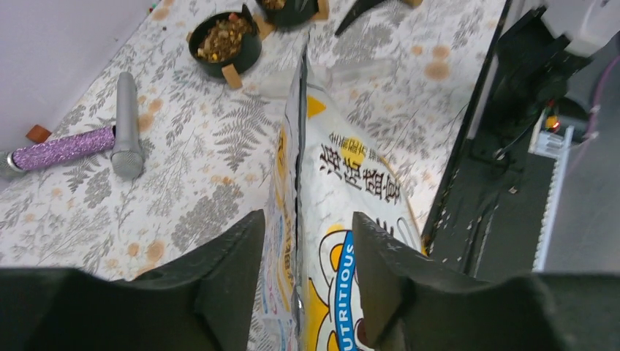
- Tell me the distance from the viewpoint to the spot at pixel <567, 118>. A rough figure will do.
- 45 centimeters
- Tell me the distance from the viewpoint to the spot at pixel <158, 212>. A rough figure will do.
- 50 centimeters
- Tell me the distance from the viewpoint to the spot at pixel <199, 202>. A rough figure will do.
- 50 centimeters
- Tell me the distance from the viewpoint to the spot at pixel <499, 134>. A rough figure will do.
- 45 centimeters
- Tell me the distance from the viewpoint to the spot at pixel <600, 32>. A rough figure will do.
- 31 centimeters
